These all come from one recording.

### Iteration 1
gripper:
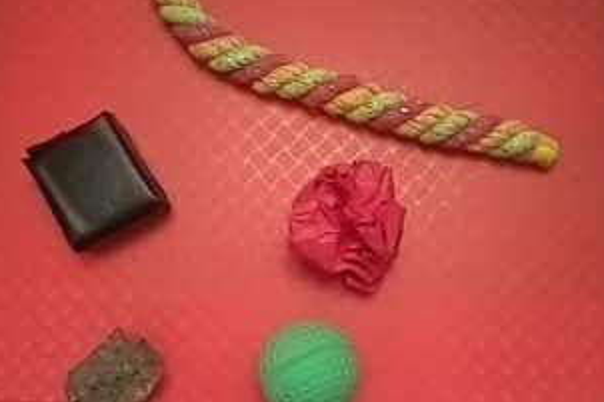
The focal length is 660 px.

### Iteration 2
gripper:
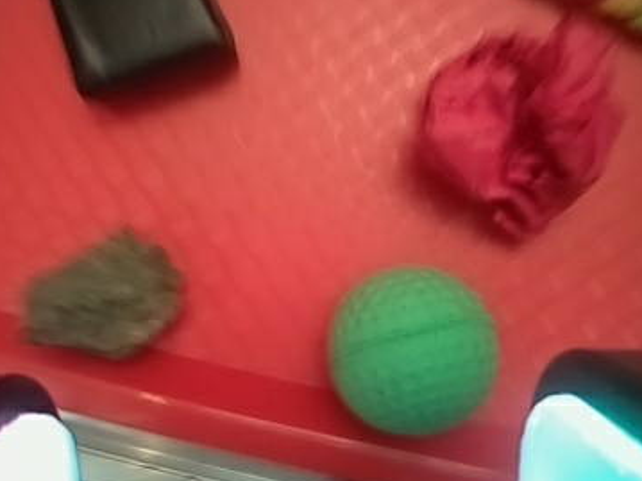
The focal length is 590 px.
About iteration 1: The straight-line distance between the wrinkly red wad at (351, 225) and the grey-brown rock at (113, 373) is 116mm.
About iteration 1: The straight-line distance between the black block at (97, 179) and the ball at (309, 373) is 118mm.
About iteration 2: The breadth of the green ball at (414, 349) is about 41mm.
